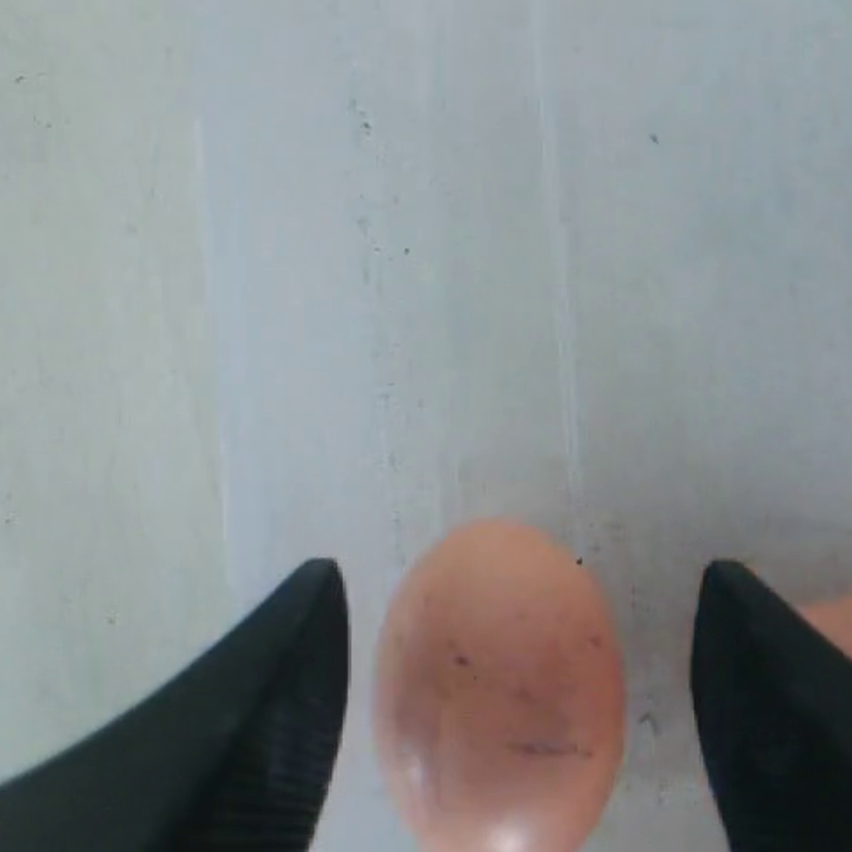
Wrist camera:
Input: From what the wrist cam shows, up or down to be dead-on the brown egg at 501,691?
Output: down
